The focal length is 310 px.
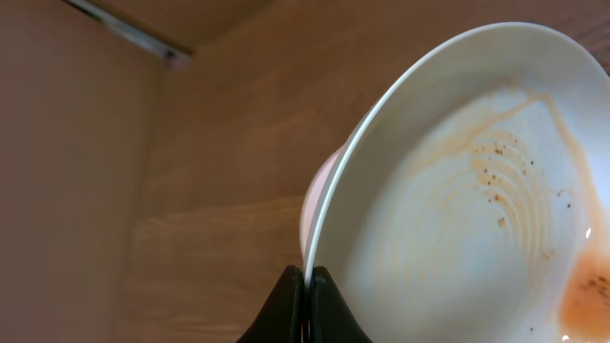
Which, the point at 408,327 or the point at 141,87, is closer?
the point at 408,327

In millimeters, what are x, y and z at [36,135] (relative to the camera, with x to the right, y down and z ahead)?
(-484, -66, 549)

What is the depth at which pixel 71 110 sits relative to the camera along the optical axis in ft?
1.96

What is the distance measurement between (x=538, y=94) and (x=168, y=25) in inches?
29.00

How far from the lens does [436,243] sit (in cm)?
12.4

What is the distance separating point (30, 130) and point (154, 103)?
248 mm

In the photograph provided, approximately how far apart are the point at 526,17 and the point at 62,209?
736mm

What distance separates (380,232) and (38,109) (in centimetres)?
69.2

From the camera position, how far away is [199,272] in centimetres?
47.2

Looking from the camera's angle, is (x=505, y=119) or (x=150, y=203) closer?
(x=505, y=119)

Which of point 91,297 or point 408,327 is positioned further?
point 91,297

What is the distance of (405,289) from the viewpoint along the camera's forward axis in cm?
12.0

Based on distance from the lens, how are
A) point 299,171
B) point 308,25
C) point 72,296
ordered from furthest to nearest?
point 72,296
point 308,25
point 299,171

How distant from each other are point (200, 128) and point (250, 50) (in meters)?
0.17

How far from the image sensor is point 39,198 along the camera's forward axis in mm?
536

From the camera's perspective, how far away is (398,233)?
11.9cm

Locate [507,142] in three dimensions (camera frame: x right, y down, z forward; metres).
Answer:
(0.087, -0.013, 0.134)

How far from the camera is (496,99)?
5.11 inches

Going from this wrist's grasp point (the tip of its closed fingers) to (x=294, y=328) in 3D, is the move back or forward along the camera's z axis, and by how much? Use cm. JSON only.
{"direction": "back", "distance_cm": 3.2}

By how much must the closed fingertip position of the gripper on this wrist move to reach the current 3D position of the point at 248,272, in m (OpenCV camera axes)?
(-0.076, 0.100, 0.315)

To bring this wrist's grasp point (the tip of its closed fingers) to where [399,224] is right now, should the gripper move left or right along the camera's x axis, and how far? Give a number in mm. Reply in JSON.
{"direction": "right", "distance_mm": 37}

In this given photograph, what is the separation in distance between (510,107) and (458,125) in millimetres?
28

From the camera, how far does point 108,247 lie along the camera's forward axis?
0.60 meters

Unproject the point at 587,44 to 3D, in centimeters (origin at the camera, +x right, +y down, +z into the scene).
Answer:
(22.8, -10.4, 24.9)

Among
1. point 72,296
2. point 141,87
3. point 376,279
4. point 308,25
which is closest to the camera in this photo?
point 376,279

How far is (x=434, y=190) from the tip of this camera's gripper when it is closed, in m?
0.07

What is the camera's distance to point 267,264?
394 millimetres
